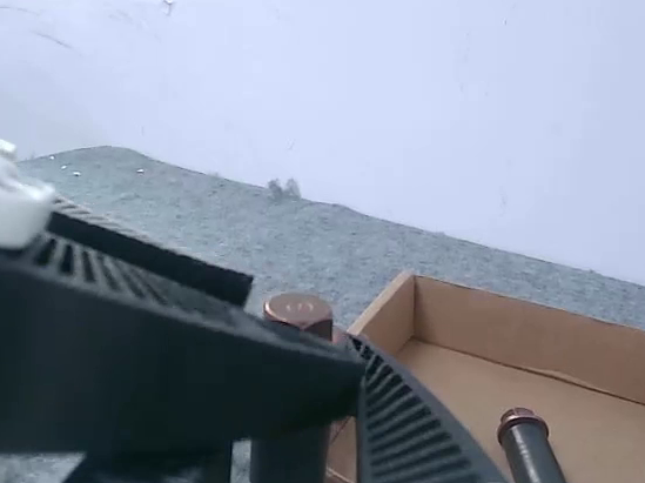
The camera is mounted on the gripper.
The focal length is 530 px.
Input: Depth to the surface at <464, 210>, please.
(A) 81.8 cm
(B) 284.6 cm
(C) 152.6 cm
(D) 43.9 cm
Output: (D)
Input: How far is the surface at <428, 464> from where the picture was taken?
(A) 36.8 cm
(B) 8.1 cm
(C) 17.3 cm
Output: (B)
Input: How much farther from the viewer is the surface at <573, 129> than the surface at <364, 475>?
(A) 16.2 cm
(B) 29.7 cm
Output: (B)
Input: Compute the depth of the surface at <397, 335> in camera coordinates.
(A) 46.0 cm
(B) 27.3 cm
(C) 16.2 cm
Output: (B)
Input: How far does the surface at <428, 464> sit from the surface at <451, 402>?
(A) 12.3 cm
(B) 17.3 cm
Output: (B)
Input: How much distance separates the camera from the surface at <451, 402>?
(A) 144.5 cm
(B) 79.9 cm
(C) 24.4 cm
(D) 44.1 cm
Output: (C)
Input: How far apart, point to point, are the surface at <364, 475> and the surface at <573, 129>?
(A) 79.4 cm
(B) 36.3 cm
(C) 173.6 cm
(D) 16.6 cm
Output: (B)
